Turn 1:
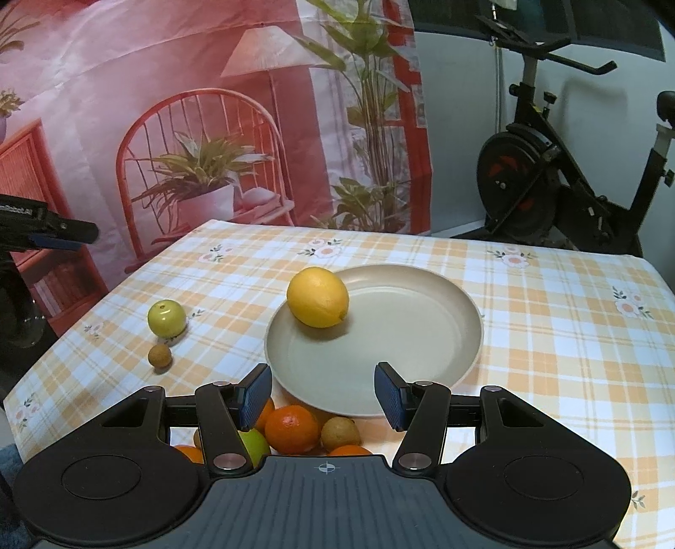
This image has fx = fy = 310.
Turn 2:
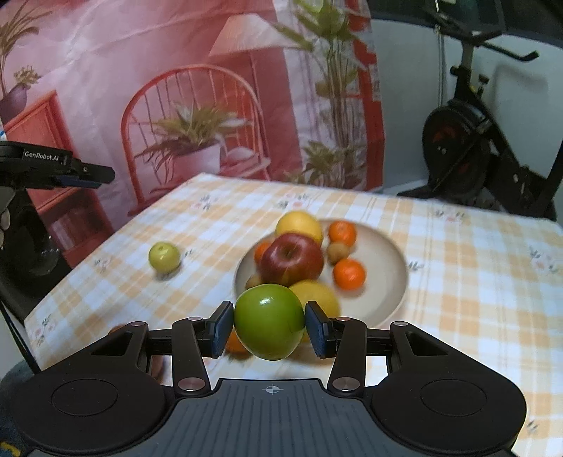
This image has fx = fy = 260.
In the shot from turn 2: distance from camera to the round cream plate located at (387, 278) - 27.7 cm
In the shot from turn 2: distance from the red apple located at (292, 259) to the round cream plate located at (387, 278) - 11.6 cm
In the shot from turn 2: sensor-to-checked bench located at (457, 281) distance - 25.1 cm
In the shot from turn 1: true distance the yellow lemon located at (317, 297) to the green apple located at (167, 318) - 18.0 cm
